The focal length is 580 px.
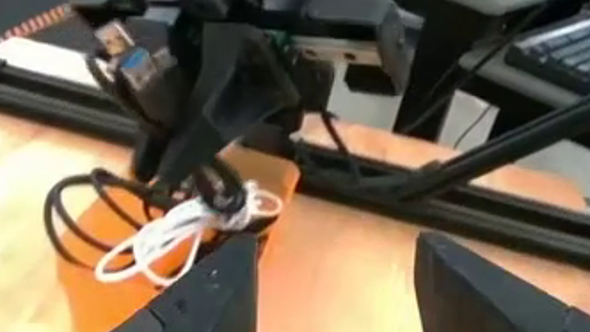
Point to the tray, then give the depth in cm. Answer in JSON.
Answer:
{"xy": [91, 284], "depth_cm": 34.9}

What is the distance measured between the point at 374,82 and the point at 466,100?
0.621m

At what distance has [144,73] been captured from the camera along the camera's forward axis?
0.270 metres

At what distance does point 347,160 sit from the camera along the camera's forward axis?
1.943 ft

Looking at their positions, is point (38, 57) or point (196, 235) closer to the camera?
point (196, 235)

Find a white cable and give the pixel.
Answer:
(175, 235)

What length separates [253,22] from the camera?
0.280 metres

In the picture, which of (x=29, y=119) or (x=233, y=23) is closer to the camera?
(x=233, y=23)

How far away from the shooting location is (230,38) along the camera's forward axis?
26.7 centimetres

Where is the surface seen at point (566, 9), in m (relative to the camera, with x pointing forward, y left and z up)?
(1.019, -0.477, 0.275)

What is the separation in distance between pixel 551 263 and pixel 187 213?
0.364 m

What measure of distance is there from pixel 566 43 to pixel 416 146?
1.071ft

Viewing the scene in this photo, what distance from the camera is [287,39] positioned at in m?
0.274

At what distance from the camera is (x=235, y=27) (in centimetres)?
26.6

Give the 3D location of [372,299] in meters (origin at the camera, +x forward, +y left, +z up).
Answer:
(0.468, -0.062, -0.108)

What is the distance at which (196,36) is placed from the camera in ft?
0.955

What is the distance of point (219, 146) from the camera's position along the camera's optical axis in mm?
280

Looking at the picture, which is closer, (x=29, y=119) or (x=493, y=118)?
(x=29, y=119)

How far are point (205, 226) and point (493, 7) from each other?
1.887 ft
